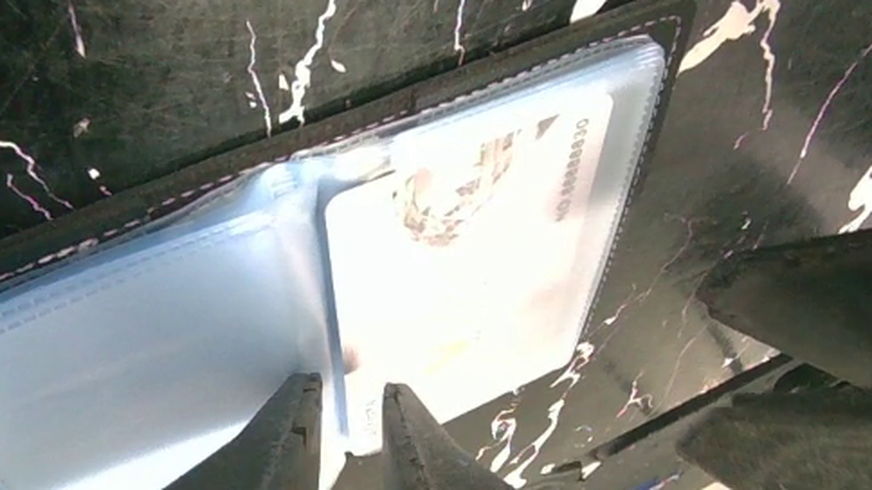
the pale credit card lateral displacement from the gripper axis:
Right 0.9 in.
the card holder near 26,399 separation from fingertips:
2.3 in.
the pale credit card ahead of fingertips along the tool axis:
0.8 in.
